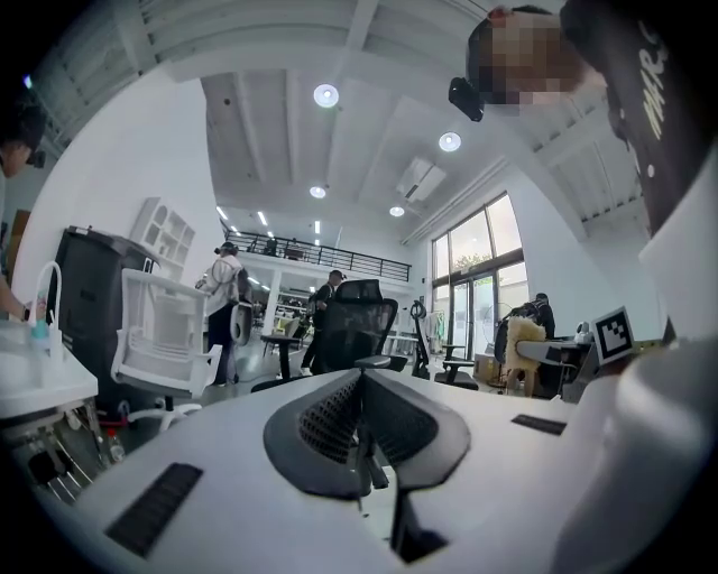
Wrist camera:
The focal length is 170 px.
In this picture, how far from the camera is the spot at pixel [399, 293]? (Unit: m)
It's about 6.645 m away.

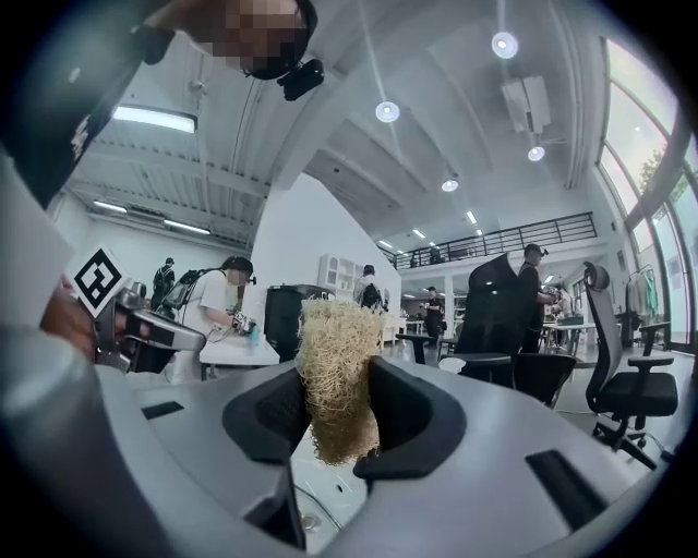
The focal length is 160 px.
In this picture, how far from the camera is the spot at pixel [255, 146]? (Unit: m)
It's about 1.551 m away.

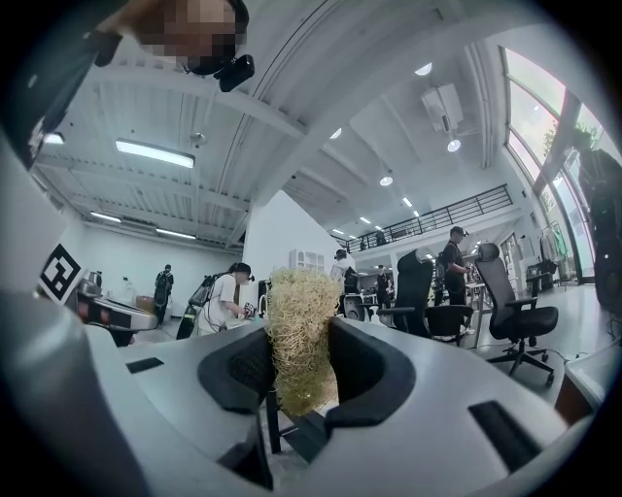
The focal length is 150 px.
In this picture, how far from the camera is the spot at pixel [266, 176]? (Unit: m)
It's about 2.025 m away.

